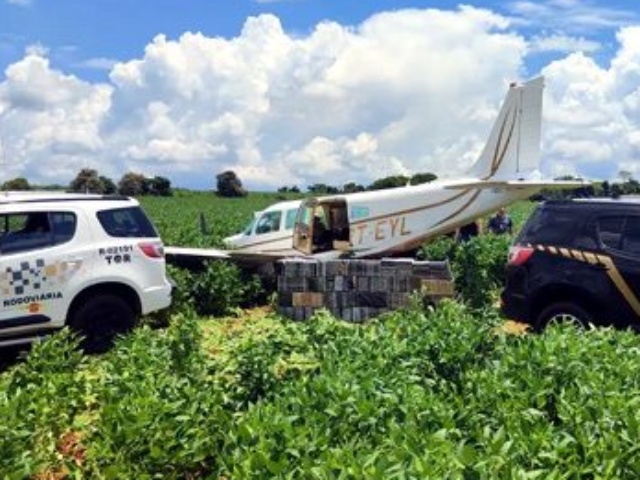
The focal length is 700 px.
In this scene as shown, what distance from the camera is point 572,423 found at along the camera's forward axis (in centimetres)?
353

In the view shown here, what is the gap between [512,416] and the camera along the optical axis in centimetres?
359

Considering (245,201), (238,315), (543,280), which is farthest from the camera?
(245,201)

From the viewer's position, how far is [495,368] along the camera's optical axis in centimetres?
473

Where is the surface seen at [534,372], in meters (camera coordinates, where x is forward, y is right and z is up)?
(4.58, 1.43, -0.88)

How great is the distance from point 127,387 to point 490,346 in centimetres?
283

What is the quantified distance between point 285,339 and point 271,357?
46cm

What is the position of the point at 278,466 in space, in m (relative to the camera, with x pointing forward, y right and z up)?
(2.89, -0.17, -0.94)

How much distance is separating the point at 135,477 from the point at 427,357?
230cm

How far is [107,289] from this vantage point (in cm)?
963

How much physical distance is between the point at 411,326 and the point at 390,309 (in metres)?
6.31

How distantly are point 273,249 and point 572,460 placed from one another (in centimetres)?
1544

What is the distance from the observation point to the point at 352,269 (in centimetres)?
1224

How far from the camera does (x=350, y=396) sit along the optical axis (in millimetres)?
3868

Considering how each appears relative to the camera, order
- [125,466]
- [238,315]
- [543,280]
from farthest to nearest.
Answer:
1. [238,315]
2. [543,280]
3. [125,466]

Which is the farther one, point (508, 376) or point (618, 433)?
point (508, 376)

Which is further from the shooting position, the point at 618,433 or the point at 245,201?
the point at 245,201

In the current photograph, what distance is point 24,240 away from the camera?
29.9 ft

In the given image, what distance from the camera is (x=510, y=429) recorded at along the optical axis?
3.48m

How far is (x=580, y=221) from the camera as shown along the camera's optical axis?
899 centimetres

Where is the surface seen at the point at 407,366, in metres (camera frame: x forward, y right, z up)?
(4.86, 0.61, -0.89)

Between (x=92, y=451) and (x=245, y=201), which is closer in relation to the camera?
(x=92, y=451)

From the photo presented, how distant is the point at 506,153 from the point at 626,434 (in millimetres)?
18403
